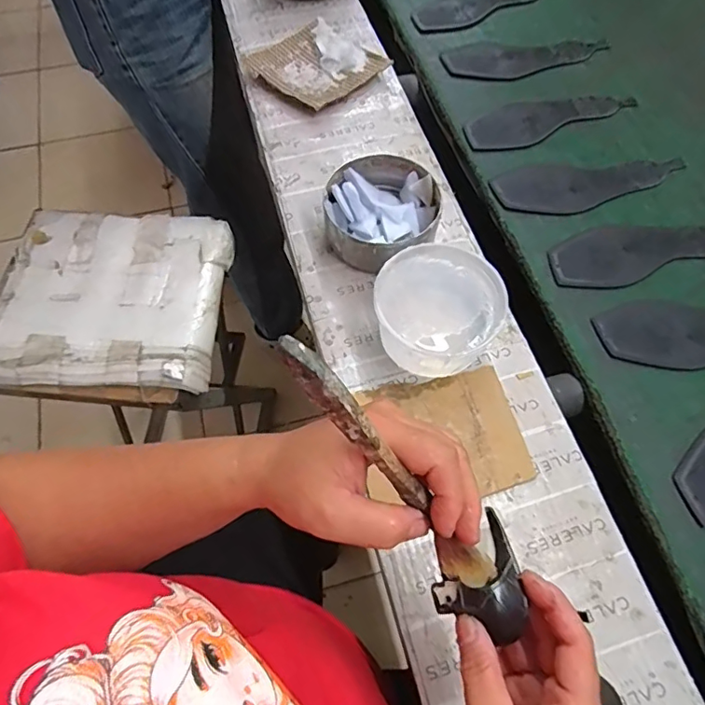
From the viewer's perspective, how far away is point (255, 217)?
40.72 inches

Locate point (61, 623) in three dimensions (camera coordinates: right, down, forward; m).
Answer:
(-0.122, 0.113, 0.222)

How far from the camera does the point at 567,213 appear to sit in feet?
2.009

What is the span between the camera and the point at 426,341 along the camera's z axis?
460mm

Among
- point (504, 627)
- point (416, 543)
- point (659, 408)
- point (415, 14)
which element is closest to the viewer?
point (504, 627)

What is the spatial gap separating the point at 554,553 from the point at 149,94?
828 mm

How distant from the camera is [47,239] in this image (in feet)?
2.536

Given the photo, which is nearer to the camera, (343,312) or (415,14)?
(343,312)

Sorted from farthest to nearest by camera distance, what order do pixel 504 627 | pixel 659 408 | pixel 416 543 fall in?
pixel 659 408 → pixel 416 543 → pixel 504 627

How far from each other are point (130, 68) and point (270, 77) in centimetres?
25.9

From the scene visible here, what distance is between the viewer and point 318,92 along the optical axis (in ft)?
2.171

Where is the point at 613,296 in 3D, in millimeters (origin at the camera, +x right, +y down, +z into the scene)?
(274, -59, 559)

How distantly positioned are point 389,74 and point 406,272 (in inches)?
13.73

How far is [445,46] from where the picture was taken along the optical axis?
2.491 feet

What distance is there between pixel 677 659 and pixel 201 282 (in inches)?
25.76

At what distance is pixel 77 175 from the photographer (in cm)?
183.1

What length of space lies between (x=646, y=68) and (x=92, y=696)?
0.905 m

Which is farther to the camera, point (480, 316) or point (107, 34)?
point (107, 34)

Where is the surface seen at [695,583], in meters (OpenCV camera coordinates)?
(0.290, 0.195, 0.449)

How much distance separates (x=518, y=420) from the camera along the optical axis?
479 millimetres

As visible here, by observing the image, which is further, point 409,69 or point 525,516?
point 409,69

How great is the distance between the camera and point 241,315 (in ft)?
4.468

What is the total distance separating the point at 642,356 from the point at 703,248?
0.171 meters
